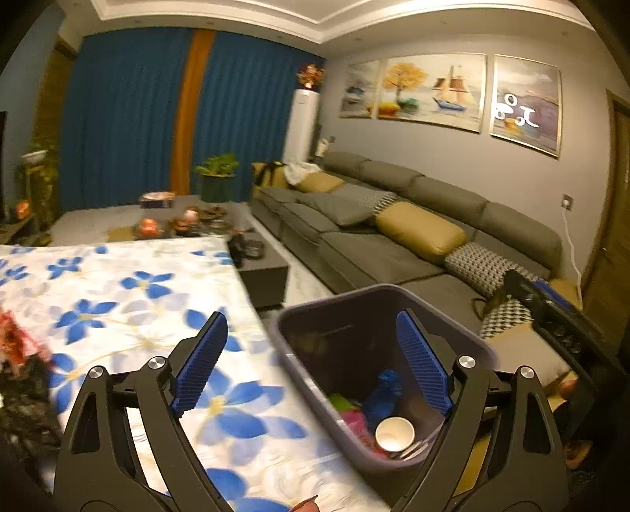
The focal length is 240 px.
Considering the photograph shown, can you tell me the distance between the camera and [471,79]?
4.197ft

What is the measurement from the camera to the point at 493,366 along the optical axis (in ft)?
0.68

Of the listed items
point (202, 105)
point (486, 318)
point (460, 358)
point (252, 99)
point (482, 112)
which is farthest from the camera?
point (252, 99)

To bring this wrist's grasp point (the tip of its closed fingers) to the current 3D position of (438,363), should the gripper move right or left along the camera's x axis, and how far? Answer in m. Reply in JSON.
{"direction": "right", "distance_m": 0.045}

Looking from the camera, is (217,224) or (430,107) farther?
(430,107)

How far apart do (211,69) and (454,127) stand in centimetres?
284.5

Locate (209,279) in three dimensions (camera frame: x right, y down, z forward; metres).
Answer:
(-0.180, 0.049, 0.392)

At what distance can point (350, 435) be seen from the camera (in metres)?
0.14

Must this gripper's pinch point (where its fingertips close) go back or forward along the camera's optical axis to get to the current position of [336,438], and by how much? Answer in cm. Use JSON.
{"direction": "forward", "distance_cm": 4.0}

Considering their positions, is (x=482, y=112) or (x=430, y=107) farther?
(x=430, y=107)

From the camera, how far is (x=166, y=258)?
0.42 m

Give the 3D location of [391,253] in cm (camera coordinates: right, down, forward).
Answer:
(48.1, 1.5, 139.6)

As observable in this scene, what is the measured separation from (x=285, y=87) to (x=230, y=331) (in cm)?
348.6

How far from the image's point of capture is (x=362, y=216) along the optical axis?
5.682ft

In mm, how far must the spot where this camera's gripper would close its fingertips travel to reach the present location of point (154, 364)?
87

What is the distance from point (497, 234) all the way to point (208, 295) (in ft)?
5.46

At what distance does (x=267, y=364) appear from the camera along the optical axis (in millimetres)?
259

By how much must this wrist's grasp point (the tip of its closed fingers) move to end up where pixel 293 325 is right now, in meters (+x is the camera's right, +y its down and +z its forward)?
(-0.023, 0.059, 0.164)

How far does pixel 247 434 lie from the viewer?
6.75 inches

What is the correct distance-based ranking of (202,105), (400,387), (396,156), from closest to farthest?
(400,387) < (396,156) < (202,105)

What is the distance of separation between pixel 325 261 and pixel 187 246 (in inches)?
43.56

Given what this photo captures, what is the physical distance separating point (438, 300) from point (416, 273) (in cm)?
27.6

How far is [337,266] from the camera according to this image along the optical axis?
4.609ft

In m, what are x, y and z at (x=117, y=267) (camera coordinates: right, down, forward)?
(-0.370, 0.031, 0.346)

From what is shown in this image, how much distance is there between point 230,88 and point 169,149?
3.648 feet

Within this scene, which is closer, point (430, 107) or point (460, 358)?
point (460, 358)

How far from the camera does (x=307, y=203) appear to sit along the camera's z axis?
1.99 m
